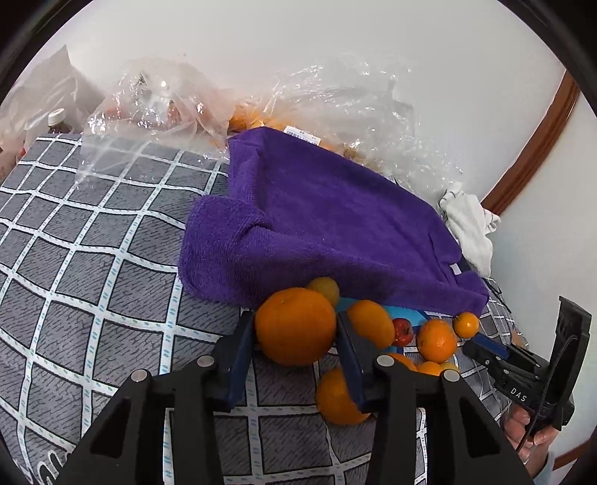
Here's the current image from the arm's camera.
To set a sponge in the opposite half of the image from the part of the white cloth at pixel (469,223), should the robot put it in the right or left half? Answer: Left
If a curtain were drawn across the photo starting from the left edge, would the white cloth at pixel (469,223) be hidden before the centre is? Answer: No
